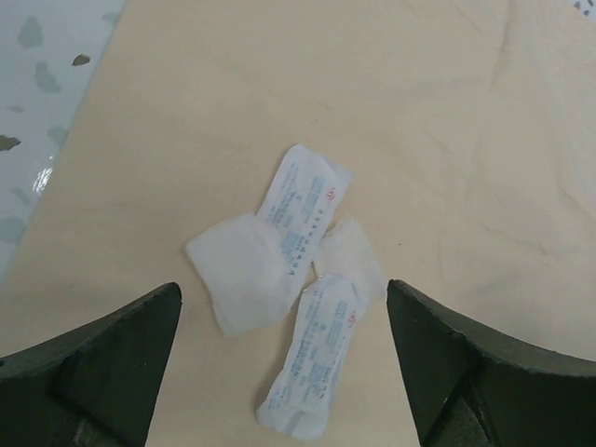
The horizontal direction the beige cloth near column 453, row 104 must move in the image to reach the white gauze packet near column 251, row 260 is left.
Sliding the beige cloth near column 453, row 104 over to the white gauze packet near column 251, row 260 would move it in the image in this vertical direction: down.
